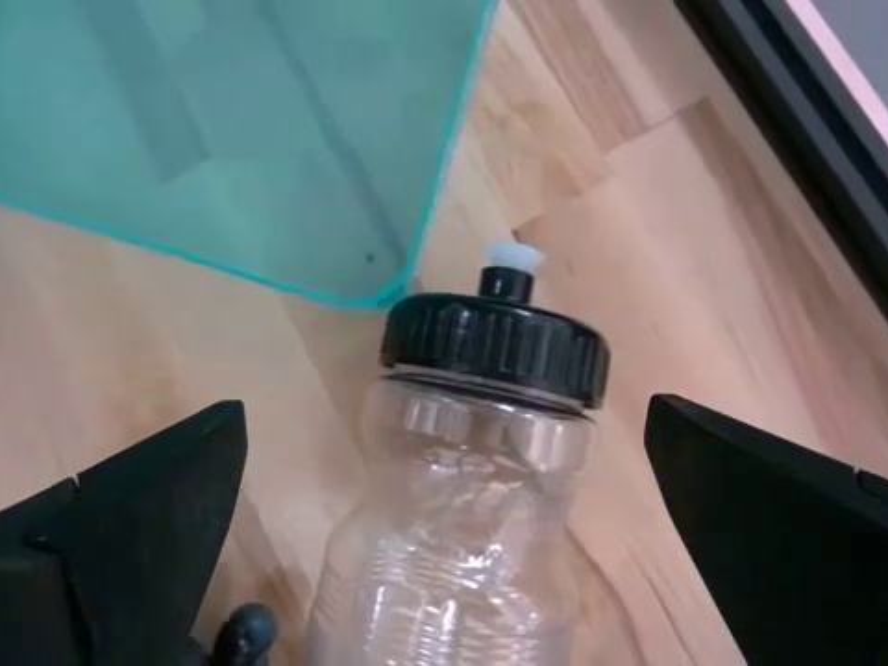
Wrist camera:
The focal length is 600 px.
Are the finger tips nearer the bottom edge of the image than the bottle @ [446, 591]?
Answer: No
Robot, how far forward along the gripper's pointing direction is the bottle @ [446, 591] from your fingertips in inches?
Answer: 0.9 inches
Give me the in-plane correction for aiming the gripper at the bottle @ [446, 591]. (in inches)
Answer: Left: 0.0 inches, down: 2.3 inches
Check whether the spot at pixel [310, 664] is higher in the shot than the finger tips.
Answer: No
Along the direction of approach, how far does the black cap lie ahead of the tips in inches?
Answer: 1.9 inches
